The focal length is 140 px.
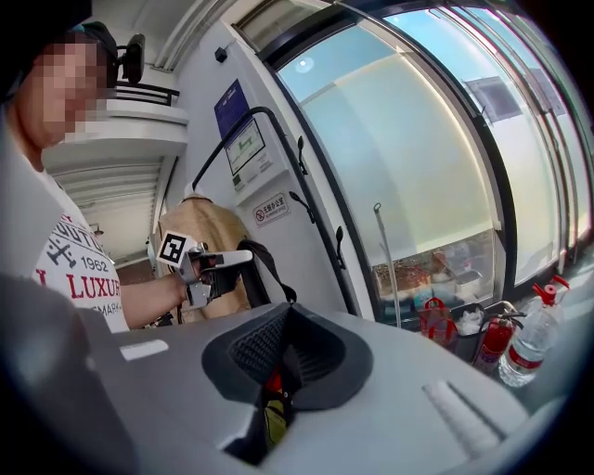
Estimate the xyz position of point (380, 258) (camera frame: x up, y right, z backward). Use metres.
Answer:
(-0.147, 0.554, -0.828)

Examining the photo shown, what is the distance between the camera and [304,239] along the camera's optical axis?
0.679 m

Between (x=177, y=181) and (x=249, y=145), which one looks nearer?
(x=249, y=145)

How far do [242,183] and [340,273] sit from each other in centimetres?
71.0

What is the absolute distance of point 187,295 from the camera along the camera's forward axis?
22.1 cm

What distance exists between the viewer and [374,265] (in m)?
0.860

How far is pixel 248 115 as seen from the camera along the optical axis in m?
0.433

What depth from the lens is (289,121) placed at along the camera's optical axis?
1.988 ft

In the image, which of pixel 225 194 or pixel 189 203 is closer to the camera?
pixel 189 203

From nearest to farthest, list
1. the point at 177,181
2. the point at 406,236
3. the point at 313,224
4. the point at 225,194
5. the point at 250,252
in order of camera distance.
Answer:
the point at 250,252 < the point at 313,224 < the point at 406,236 < the point at 225,194 < the point at 177,181

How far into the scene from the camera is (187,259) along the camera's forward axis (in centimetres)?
21.5

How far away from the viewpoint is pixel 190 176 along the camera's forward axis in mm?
1149

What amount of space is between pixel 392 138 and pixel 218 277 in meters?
1.053

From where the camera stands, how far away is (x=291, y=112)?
2.368ft

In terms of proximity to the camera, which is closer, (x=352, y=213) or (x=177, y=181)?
(x=352, y=213)

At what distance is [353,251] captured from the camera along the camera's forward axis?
76.6 centimetres

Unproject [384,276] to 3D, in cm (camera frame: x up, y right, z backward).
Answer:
(-30.6, 67.4, -94.3)

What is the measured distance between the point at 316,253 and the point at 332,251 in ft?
0.938

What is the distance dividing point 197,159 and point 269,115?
106.5cm

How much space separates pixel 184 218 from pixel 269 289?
65.7 cm

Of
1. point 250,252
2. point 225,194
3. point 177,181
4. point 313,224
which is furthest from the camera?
point 177,181

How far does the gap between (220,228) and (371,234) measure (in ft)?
3.033

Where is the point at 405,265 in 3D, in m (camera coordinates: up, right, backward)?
(-0.220, 0.797, -0.864)
